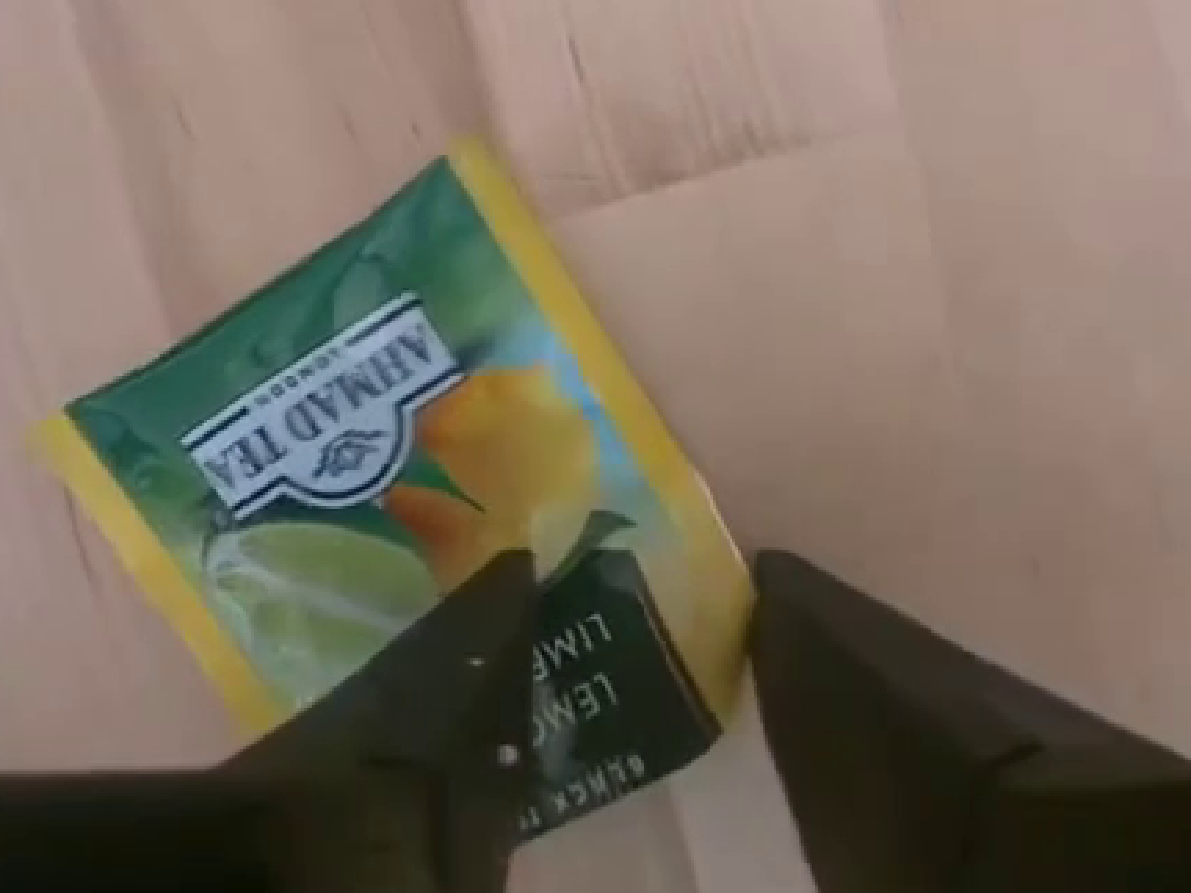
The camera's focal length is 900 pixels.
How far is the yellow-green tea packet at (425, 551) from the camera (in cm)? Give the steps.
Real size ≈ 5.8 cm
Endpoints: (222, 687), (648, 404)
Size in the image = √((648 - 222)² + (687 - 404)²) = 511 px
Depth = focal length × real size / size in the image = 900 × 5.8 / 511 = 10.2 cm
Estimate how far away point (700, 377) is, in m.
0.095
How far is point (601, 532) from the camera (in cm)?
9.6
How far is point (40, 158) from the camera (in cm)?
9.8
